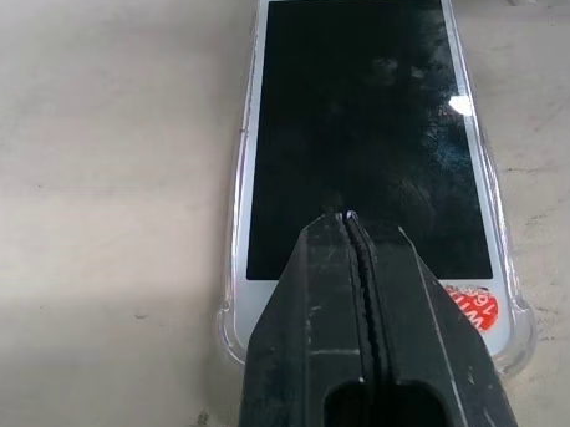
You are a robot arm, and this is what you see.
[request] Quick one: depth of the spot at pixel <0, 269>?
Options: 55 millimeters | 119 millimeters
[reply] 119 millimeters
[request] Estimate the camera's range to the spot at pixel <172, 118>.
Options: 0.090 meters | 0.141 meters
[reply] 0.141 meters
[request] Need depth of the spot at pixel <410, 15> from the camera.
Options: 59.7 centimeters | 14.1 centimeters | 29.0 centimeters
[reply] 14.1 centimeters
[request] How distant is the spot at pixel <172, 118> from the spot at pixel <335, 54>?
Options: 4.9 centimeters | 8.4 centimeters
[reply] 4.9 centimeters
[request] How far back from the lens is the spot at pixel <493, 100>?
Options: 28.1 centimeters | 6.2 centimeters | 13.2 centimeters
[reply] 13.2 centimeters
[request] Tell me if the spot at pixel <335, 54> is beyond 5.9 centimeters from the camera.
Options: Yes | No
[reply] Yes
